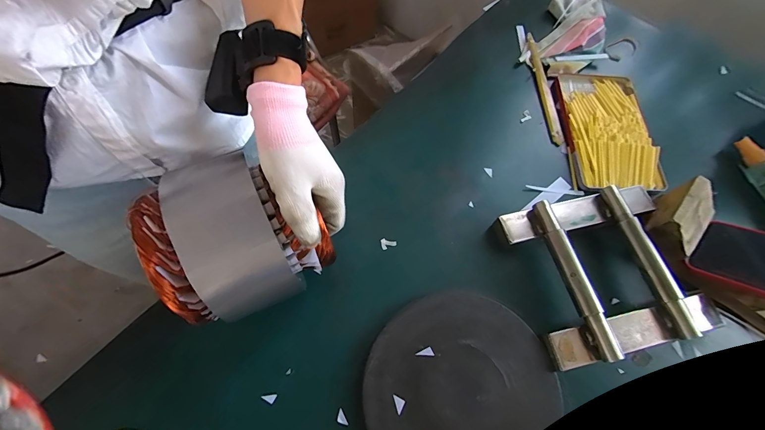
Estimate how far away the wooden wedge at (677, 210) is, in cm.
39.9
